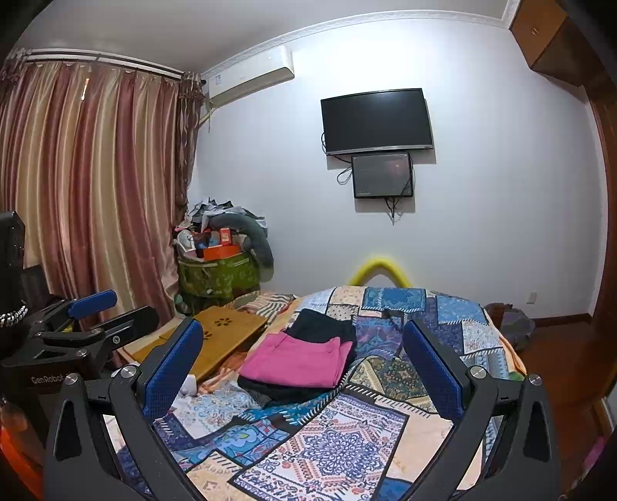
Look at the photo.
(1) Tell me if point x=172, y=365 is nearer to the camera than 20 centimeters. Answer in JSON.
Solution: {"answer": true}
(2) Range to the pink pants seen at x=297, y=366 (cm)? Answer in JSON.
Solution: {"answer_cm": 51.7}
(3) Point x=396, y=423 and the pink pants seen at x=297, y=366: distance (cm)? Answer in JSON.
Solution: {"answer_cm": 26.4}
(4) Measure the straight-line distance from point x=233, y=424 to point x=437, y=207. (Unit: cm) Answer in JSON.
Solution: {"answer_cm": 159.3}
(5) camera to point x=230, y=362 longer than camera to point x=437, y=207? Answer in JSON.
Solution: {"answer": false}
(6) By what amount is point x=289, y=211 deeper than point x=396, y=423 (cm)? Answer in JSON.
Solution: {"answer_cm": 147.7}
(7) What is the Euclidean distance between point x=230, y=362 and point x=284, y=400 (cm)? Answer in JSON.
Solution: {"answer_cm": 33.2}
